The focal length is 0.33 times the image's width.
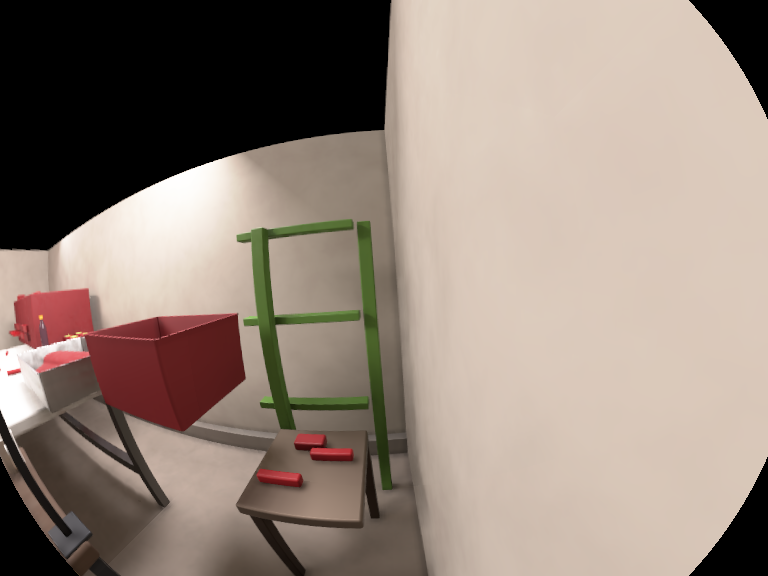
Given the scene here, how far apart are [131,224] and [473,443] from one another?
2328mm

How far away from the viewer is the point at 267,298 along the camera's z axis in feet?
2.635

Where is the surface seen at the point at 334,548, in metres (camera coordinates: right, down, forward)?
(-0.198, 1.041, 0.609)

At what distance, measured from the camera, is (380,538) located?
67.0cm

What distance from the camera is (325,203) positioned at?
122.8 cm

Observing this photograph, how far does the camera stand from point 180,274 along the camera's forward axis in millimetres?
1229

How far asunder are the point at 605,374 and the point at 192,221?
1765 mm

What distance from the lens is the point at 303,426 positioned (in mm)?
1304

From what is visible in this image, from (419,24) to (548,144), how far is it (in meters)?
0.363

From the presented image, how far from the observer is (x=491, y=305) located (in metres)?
0.191

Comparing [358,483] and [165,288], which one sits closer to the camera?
[358,483]

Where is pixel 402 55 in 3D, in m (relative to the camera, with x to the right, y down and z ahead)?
(0.042, -0.530, 0.403)

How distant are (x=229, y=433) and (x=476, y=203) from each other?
71.56 inches

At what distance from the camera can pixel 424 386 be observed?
0.569 m

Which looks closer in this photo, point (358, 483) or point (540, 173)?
point (540, 173)

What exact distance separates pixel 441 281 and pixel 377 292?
0.916 m

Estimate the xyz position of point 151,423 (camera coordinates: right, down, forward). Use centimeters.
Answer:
(-191.8, 111.8, 123.1)

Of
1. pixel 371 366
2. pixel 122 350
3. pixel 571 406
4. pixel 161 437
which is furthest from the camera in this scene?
pixel 161 437

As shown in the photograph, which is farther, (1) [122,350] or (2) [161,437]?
(2) [161,437]

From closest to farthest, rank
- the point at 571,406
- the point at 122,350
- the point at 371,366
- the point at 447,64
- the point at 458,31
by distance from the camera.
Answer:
the point at 571,406 < the point at 458,31 < the point at 447,64 < the point at 122,350 < the point at 371,366

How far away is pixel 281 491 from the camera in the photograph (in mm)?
472

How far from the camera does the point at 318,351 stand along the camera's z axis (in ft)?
4.186

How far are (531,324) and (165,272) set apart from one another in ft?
6.167
